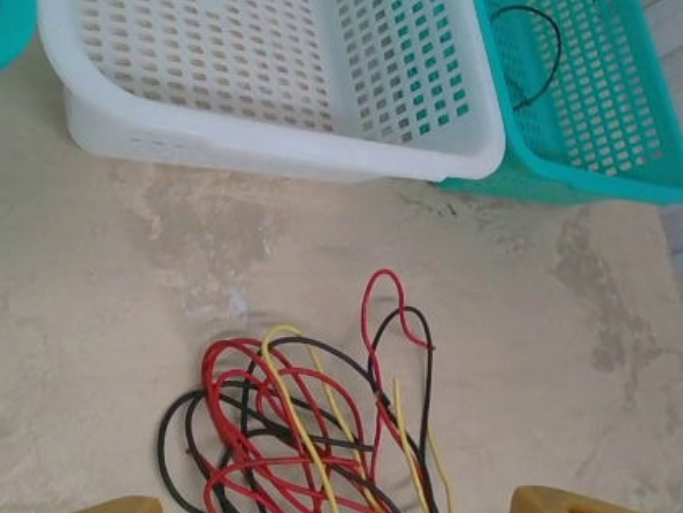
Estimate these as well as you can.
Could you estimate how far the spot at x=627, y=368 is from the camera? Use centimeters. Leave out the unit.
59.5
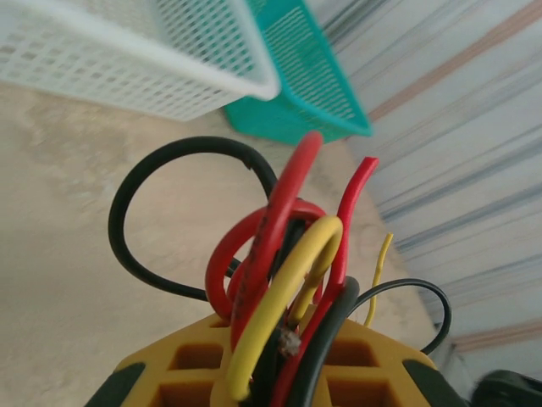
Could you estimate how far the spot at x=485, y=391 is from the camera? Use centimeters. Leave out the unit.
36.5
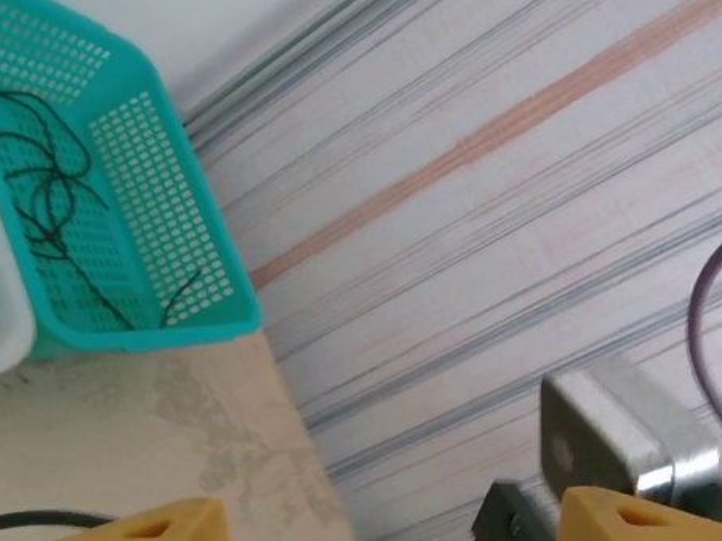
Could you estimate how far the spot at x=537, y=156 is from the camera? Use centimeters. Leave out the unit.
77.4
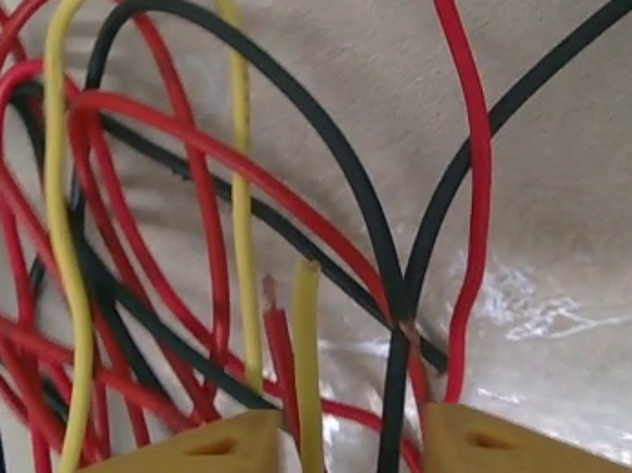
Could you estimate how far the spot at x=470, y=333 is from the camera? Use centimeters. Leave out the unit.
14.3
